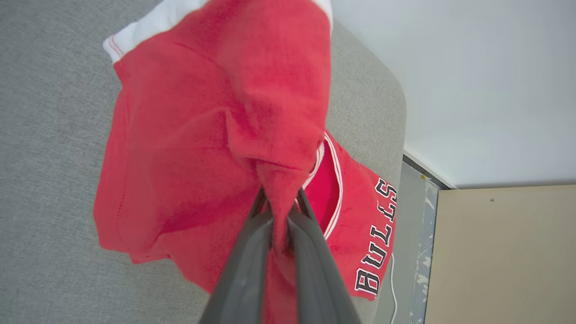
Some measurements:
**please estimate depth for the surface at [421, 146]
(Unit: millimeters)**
788mm

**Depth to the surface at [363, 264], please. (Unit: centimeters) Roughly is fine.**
26cm

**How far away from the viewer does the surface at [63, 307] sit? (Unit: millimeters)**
155mm

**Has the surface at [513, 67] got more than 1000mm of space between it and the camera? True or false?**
false

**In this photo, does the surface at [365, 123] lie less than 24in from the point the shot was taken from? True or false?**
true

